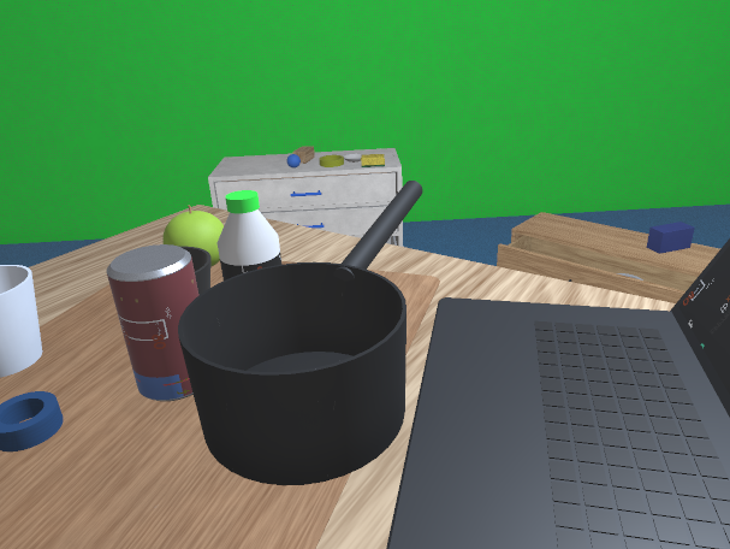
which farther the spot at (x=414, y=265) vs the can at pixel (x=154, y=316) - The spot at (x=414, y=265)
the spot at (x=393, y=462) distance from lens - 40.4 centimeters
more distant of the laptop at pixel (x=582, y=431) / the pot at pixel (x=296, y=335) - The pot
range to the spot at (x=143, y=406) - 47.5 centimeters
